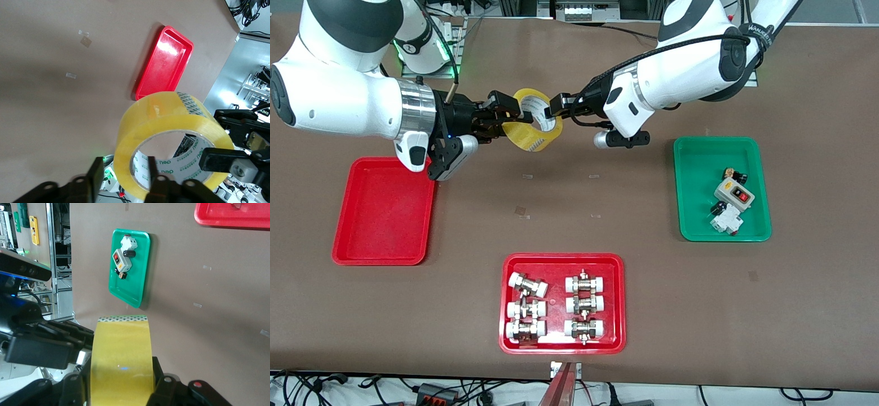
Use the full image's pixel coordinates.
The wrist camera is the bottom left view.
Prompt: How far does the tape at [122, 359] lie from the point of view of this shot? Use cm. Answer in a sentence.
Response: The estimated depth of the tape at [122, 359] from the camera is 13.2 centimetres.

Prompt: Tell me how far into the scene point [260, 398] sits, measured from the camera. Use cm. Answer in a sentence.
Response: Measured from the camera, point [260, 398] is 46.1 centimetres away.

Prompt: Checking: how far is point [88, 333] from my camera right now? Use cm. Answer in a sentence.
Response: The scene depth at point [88, 333] is 23.9 centimetres.

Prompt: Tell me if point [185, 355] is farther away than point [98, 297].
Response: nope

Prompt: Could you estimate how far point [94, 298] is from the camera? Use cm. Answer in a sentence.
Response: From the look of it, point [94, 298] is 115.8 centimetres from the camera.

